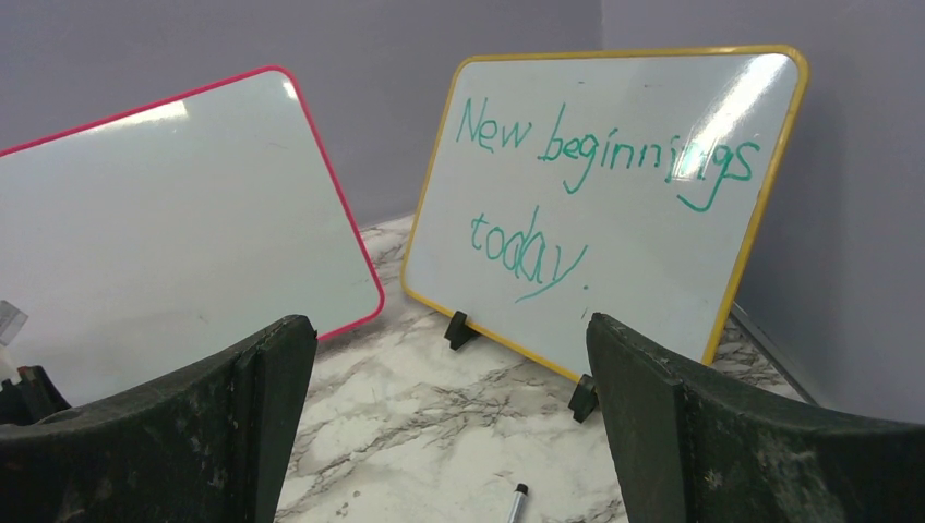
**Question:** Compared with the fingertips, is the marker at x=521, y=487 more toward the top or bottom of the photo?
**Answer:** Bottom

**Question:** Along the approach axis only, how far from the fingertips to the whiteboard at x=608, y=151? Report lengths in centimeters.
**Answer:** ~24.9 cm

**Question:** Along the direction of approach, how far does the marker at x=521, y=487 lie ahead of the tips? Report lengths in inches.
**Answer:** ~0.8 in

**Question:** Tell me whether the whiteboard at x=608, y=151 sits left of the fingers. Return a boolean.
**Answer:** False

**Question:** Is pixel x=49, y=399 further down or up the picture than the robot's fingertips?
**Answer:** Down

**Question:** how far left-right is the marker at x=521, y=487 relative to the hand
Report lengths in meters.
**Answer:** 0.049 m to the right

